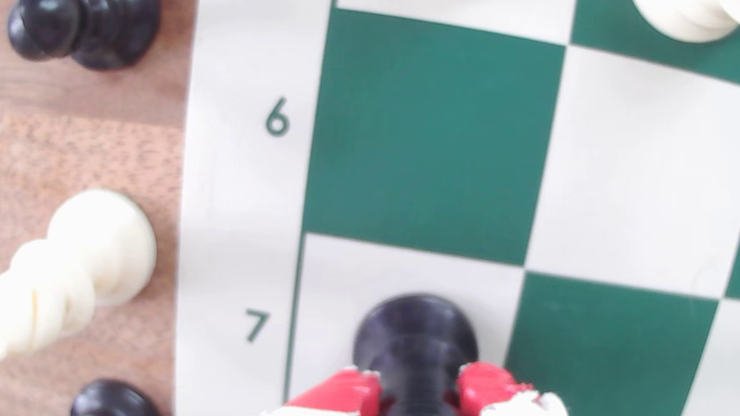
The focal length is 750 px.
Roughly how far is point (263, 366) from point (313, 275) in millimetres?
20

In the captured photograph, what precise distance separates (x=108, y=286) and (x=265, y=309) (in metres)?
0.028

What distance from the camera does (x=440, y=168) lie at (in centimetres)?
11.9

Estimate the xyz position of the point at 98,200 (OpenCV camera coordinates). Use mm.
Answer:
(-47, -1, 122)

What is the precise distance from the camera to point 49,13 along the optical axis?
0.090 metres

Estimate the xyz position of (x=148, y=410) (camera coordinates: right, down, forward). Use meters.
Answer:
(-0.043, 0.039, 0.134)

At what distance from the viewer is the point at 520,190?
11.9cm

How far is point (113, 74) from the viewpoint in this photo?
12.1cm

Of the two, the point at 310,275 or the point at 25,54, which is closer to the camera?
the point at 25,54

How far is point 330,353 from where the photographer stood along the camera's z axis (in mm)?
130

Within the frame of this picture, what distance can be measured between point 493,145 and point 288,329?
0.047 meters

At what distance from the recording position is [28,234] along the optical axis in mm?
130

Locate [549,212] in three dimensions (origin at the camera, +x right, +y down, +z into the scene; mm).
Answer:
(29, 1, 120)

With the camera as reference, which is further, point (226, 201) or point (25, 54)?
point (226, 201)

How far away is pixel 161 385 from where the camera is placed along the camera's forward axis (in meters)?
0.136

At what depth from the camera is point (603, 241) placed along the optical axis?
120mm

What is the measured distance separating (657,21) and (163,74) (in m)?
0.081

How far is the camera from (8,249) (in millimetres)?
131

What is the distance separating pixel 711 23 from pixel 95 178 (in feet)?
0.347

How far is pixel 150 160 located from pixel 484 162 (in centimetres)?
5.6
